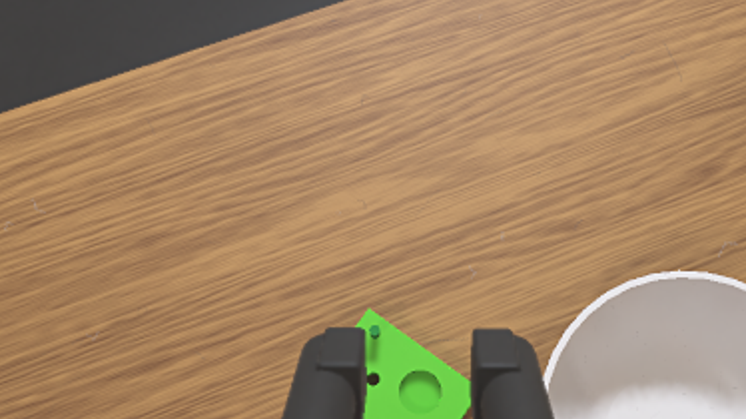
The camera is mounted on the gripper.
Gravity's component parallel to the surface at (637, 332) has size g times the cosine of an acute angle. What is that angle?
~44 deg.

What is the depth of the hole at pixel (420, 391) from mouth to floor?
~0.005 meters.

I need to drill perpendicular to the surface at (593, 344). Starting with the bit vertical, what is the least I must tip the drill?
~53 deg.

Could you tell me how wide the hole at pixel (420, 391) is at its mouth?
~0.021 meters.

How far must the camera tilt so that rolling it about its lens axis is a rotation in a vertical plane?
~73 deg.

